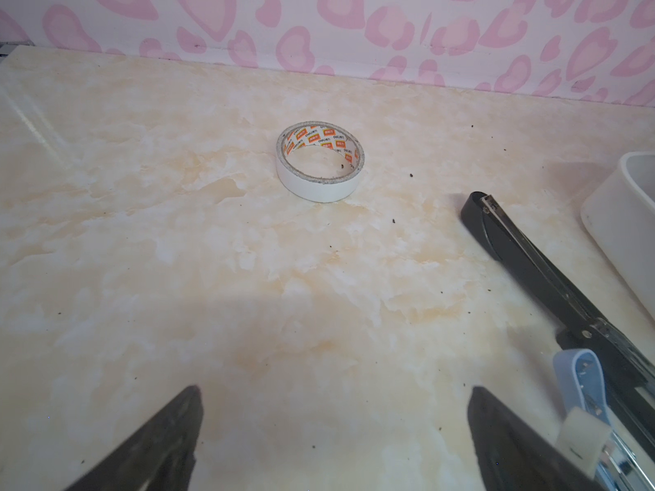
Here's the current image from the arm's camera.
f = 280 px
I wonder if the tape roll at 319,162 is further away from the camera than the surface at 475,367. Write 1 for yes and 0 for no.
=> 1
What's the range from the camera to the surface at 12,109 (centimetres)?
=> 29.1 cm
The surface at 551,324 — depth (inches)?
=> 9.4 in
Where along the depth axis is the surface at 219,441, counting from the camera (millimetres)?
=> 169 mm
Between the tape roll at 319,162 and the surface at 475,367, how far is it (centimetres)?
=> 23.6 cm
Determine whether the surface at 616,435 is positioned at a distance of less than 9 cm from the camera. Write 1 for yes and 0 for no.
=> 0
